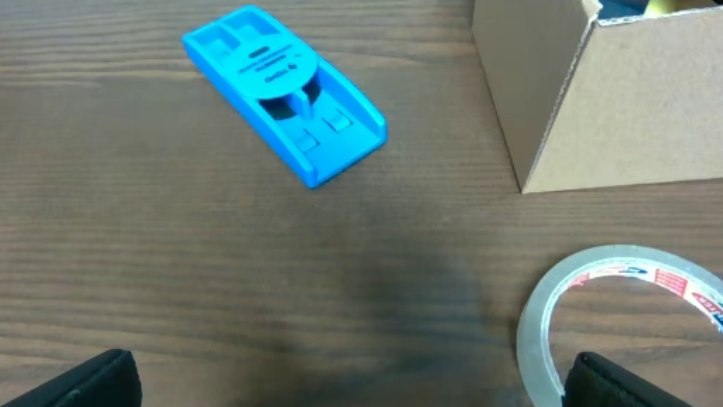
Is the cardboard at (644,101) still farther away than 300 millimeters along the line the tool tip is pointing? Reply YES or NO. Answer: NO.
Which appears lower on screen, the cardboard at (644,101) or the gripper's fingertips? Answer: The gripper's fingertips.
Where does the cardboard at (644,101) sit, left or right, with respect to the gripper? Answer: Right.
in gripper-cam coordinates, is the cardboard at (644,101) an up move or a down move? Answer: Up.
